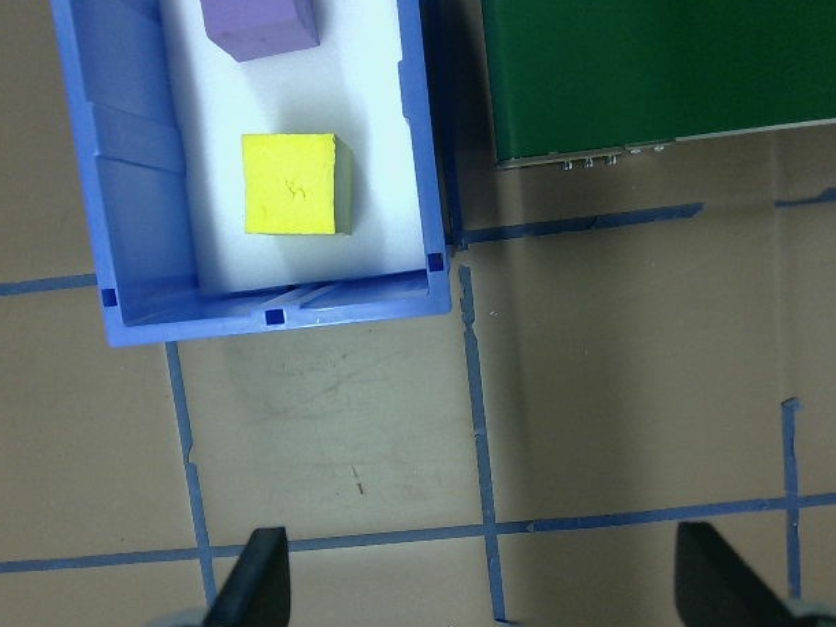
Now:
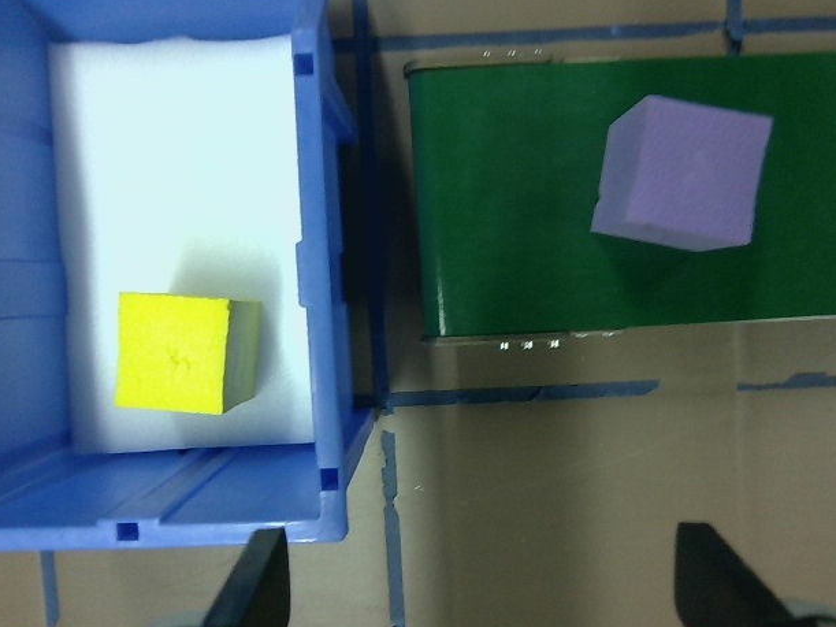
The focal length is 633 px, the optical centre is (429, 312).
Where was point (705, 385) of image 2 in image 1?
[745, 204]
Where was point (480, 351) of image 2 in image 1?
[543, 184]
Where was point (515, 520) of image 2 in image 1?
[579, 336]
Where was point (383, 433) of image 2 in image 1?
[460, 267]
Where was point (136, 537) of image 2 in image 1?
[282, 320]
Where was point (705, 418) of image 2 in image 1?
[745, 233]
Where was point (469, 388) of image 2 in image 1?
[533, 222]
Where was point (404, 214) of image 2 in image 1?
[468, 67]
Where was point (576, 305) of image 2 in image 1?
[631, 122]
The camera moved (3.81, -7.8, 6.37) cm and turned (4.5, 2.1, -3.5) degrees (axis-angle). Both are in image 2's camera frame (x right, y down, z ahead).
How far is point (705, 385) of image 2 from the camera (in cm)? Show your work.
In image 1: (745, 204)
Lens distortion: small
Without the rotation = (745, 204) rotated by (-4.5, -2.1, 3.5) degrees = (718, 274)
Parallax in y = 274 - 385 = -111 px
Pixels from centre = 274 - 312 = -38 px
Depth = (focal length * move down - pixels from centre * move ahead) / parallax = (633 * (-7.8) - (-38) * 6.37) / (-111) = (-4937.4 - (-242.06)) / (-111) = -4695.34 / (-111) = 42.3 cm
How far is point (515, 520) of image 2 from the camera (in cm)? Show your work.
In image 1: (579, 336)
Lens distortion: small
Without the rotation = (579, 336) rotated by (-4.5, -2.1, 3.5) degrees = (552, 394)
Parallax in y = 394 - 520 = -126 px
Pixels from centre = 394 - 312 = 82 px
Depth = (focal length * move down - pixels from centre * move ahead) / parallax = (633 * (-7.8) - 82 * 6.37) / (-126) = (-4937.4 - 522.34) / (-126) = -5459.74 / (-126) = 43.3 cm
